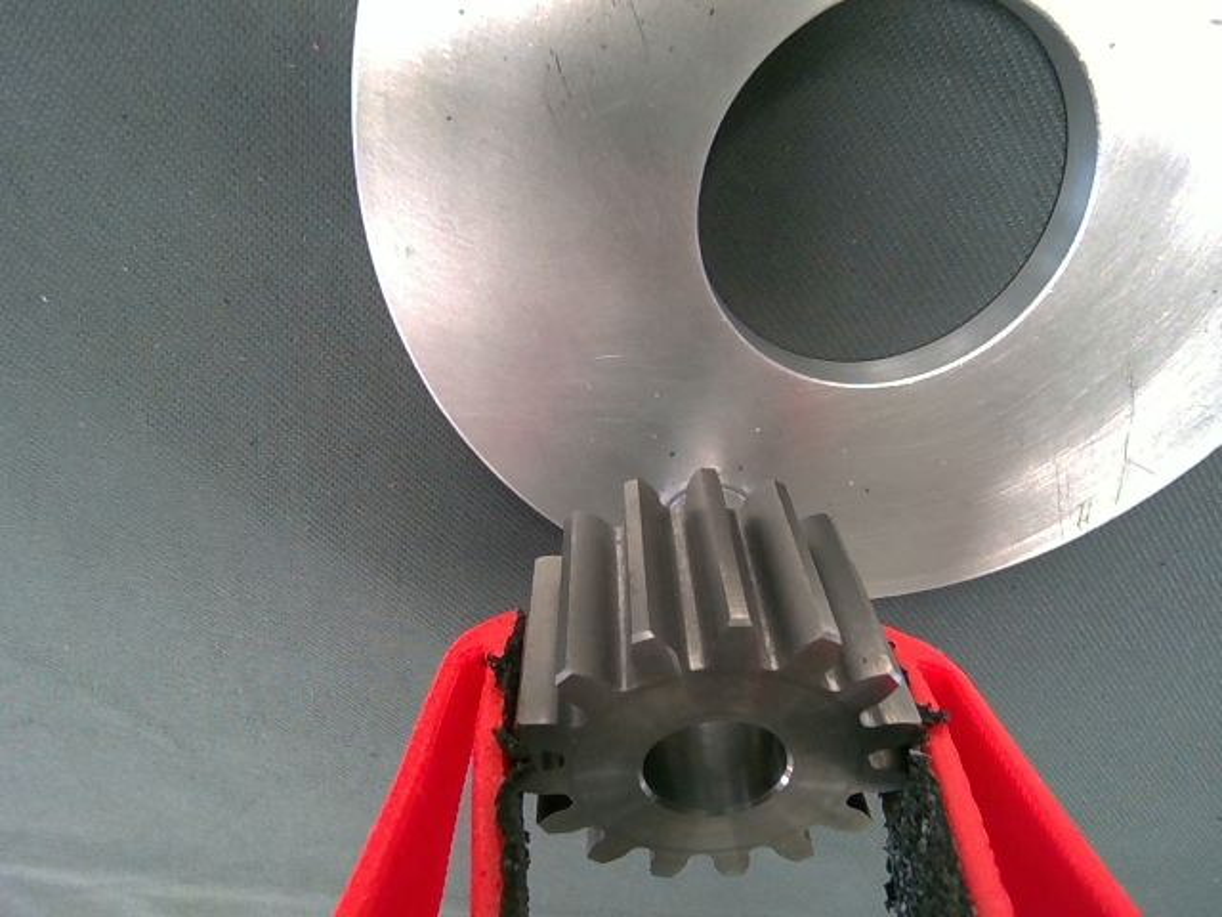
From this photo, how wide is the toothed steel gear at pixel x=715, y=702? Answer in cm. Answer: roughly 3.8 centimetres
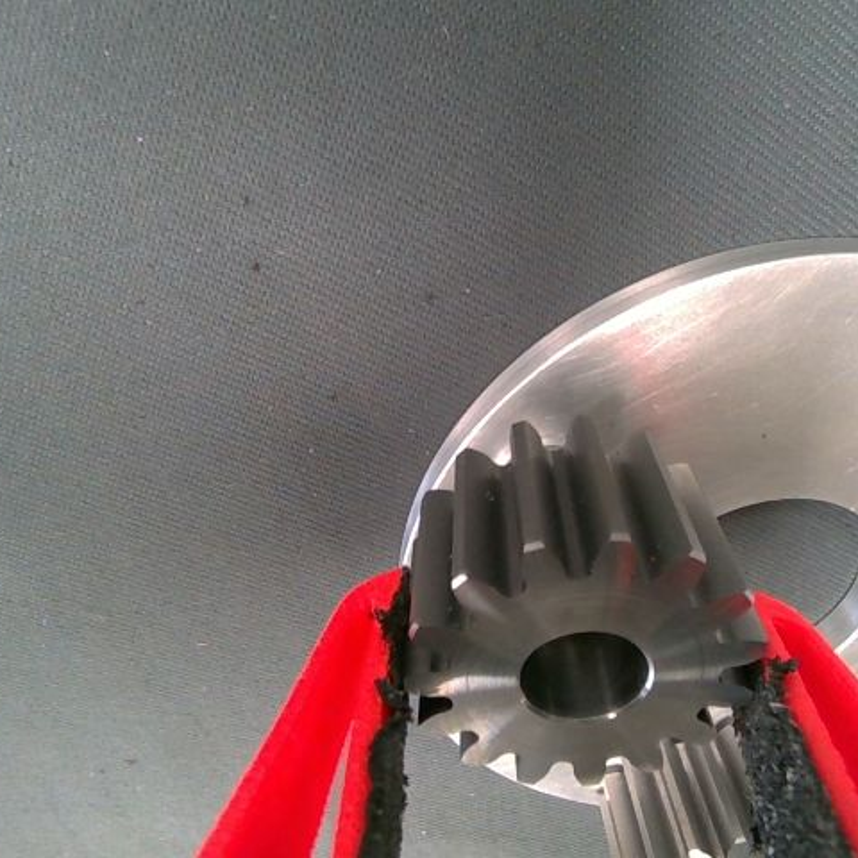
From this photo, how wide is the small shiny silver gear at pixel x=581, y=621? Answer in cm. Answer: roughly 3.6 centimetres
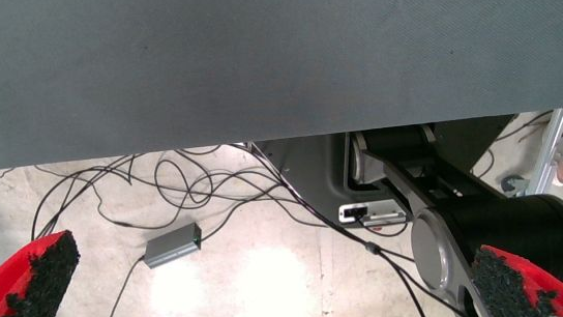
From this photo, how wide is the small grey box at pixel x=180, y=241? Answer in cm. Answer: roughly 10.4 centimetres
